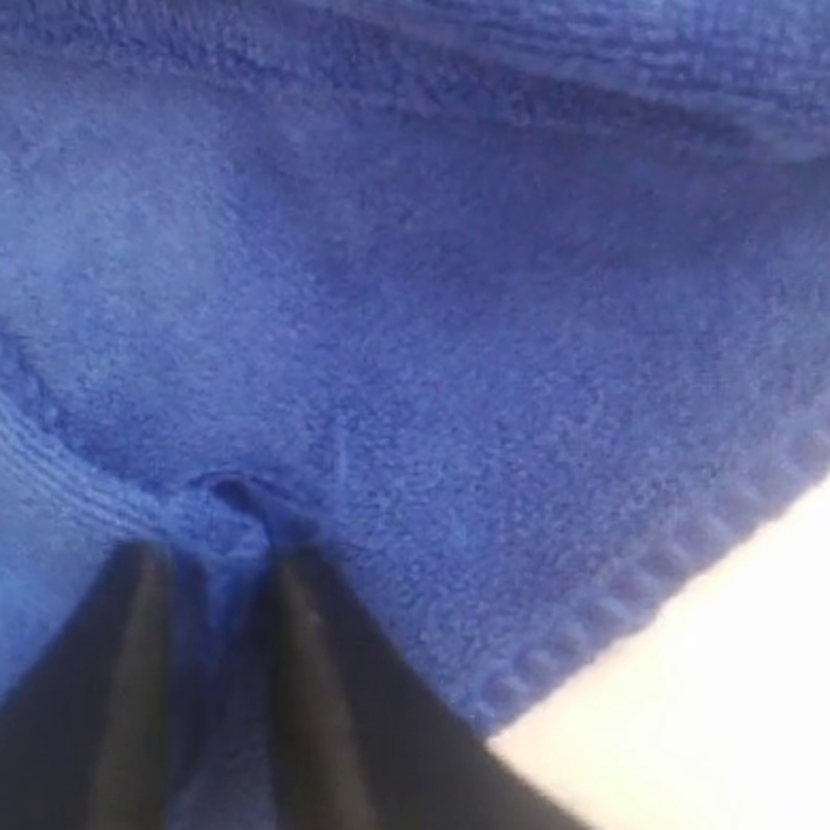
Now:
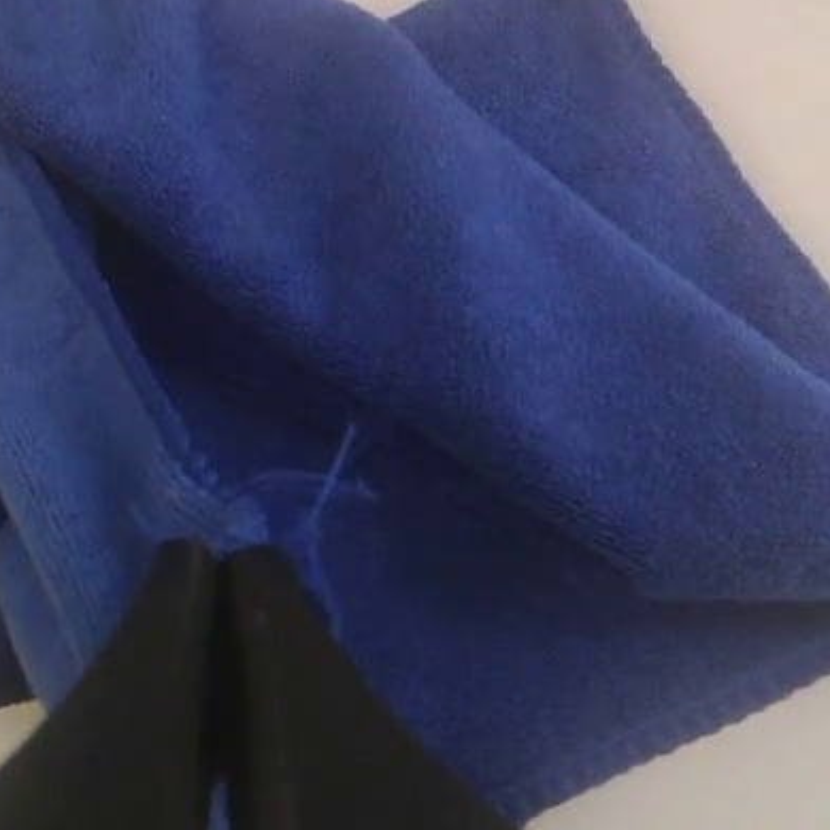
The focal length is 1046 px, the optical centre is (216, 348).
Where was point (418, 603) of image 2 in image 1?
[383, 311]
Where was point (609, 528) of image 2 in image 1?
[677, 44]
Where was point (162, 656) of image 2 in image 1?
on the gripper
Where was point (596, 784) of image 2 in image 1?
[779, 511]
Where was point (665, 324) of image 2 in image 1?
out of view
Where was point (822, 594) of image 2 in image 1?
out of view
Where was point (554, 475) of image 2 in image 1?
out of view
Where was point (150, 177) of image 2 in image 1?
out of view
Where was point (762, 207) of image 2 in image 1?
out of view
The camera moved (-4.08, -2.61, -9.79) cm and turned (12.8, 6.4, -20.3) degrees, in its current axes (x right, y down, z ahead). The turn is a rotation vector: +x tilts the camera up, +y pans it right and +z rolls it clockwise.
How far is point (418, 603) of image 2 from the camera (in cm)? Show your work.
In image 1: (383, 311)
Lens distortion: small
Without the rotation = (383, 311) rotated by (-12.8, -6.4, 20.3) degrees = (230, 582)
Parallax in x = 230 - 418 = -188 px
Pixels from centre = 230 - 216 = 14 px
Depth = (focal length × move right - pixels from centre × move ahead) / parallax = (1046 × (-4.08) - 14 × (-9.79)) / (-188) = (-4267.68 - (-137.06)) / (-188) = -4130.62 / (-188) = 22.0 cm
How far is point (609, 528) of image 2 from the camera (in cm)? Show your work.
In image 1: (677, 44)
Lens distortion: small
Without the rotation = (677, 44) rotated by (-12.8, -6.4, 20.3) degrees = (568, 434)
Parallax in y = 434 - 528 = -94 px
Pixels from centre = 434 - 348 = 86 px
Depth = (focal length × move down - pixels from centre × move ahead) / parallax = (1046 × (-2.61) - 86 × (-9.79)) / (-94) = (-2730.06 - (-841.94)) / (-94) = -1888.12 / (-94) = 20.1 cm
